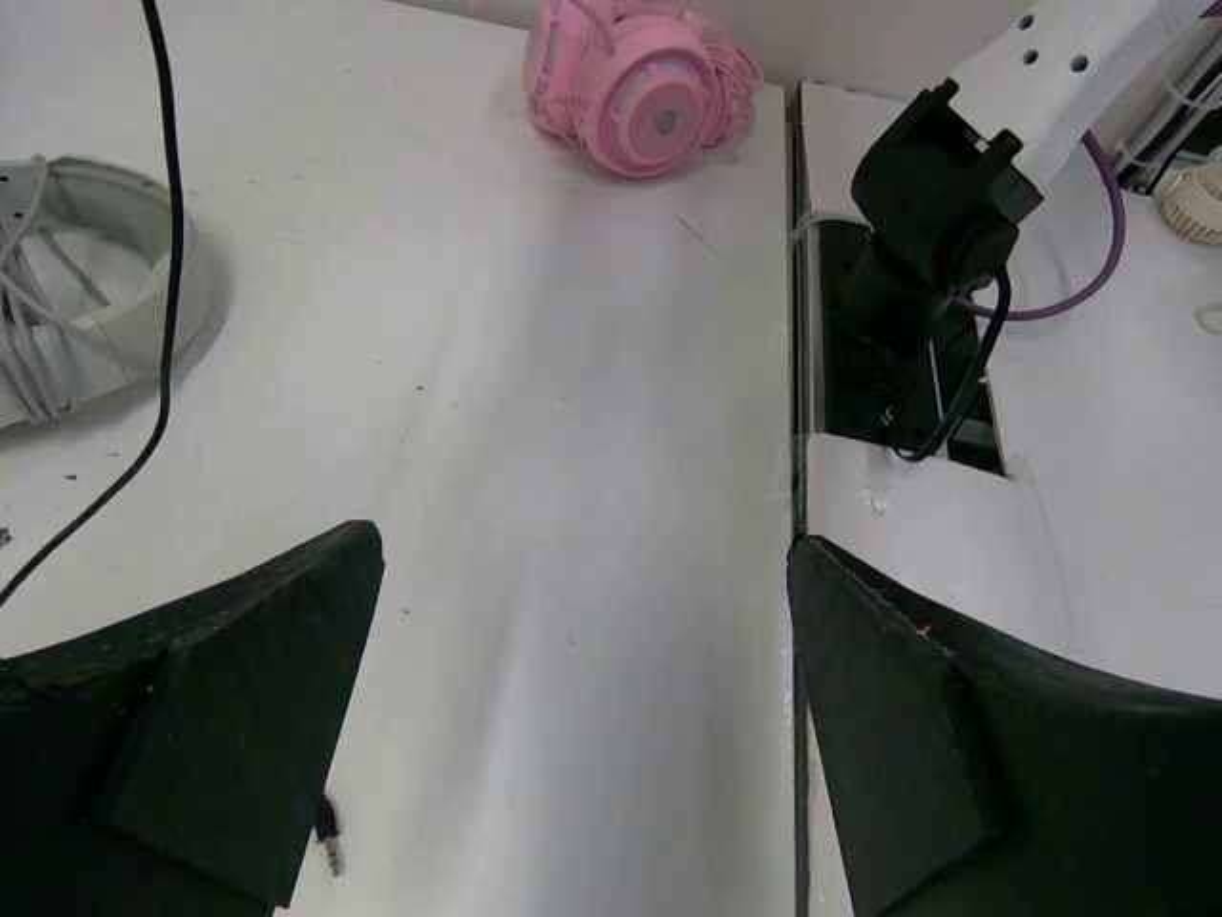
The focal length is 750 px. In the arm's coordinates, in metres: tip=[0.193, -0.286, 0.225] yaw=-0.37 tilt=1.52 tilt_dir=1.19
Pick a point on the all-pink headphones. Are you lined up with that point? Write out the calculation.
All-pink headphones: pixel (640, 86)
Spot straight below the gripper: (532, 794)
Gap right in the picture ~ 0.036 m
Gap up in the picture ~ 0.411 m
Picture right, in the arm's axes = (cos(yaw), sin(yaw)) = (cos(-0.37), sin(-0.37)) = (0.932, -0.362)
Picture up, in the arm's axes = (-sin(yaw), cos(yaw)) = (0.362, 0.932)
Move = gap right * picture right + gap up * picture up = 0.036 * (0.932, -0.362) + 0.411 * (0.362, 0.932) = (0.182, 0.370) m
New position = tip + move = (0.193, -0.286) + (0.182, 0.370) = (0.375, 0.084) m
Length of the move = sqrt(0.182**2 + 0.370**2) = 0.412 m
Lined up (within 0.02 m)? 0.412 >= 0.02, so no
